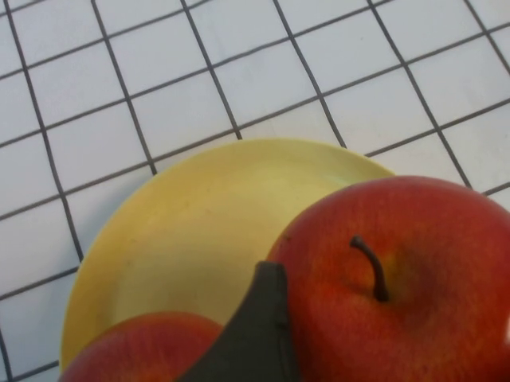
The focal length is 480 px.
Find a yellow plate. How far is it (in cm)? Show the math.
Location: (183, 244)
Edges: (60, 362), (311, 142)
Apparent size = √((311 − 60)² + (362 − 142)²) = 334 px
Physical size ≈ 15.3 cm
Depth = focal length × physical size / apparent size = 480 × 15.3 / 334 = 22.0 cm
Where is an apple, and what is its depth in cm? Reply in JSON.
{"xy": [395, 263], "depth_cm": 10.2}
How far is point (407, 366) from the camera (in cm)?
8.7
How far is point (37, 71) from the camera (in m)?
0.280
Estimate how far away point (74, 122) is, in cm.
26.9
